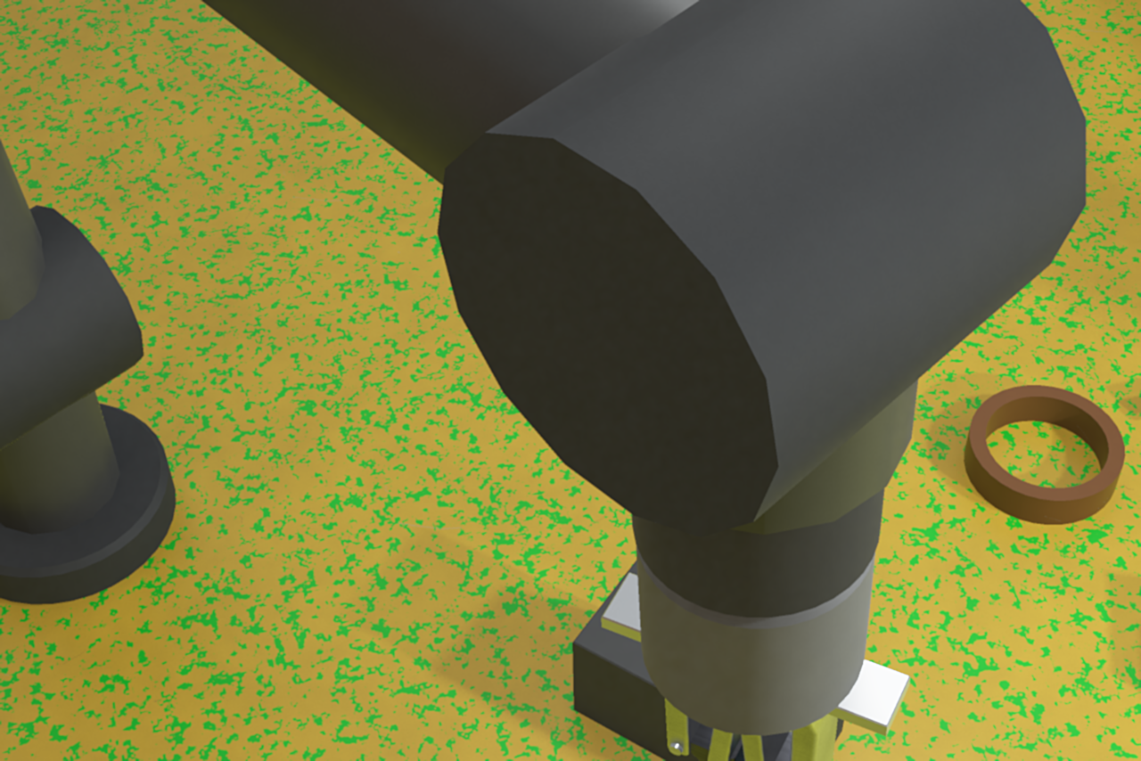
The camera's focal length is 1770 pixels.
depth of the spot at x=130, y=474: 108.7 centimeters
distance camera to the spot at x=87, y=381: 98.7 centimeters
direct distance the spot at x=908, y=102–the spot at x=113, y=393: 88.2 centimeters
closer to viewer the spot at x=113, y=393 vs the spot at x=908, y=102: The spot at x=908, y=102
